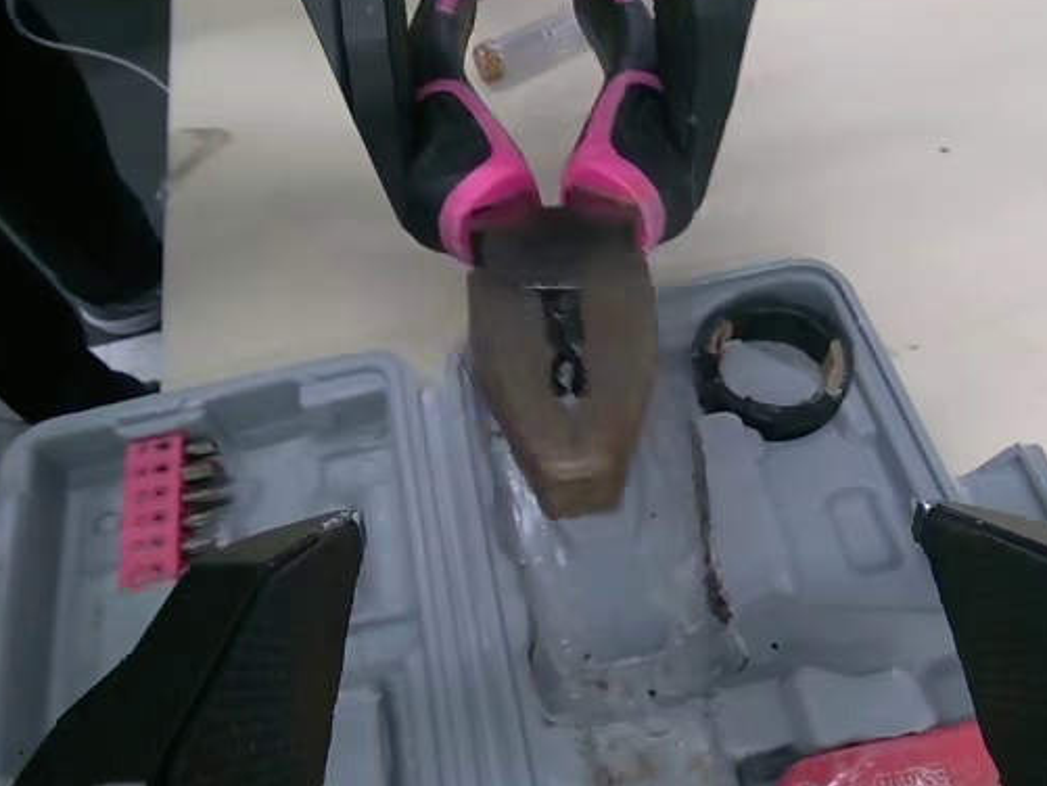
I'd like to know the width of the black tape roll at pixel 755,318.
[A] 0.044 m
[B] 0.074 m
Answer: A
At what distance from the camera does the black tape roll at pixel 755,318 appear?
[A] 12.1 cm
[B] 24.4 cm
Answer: B
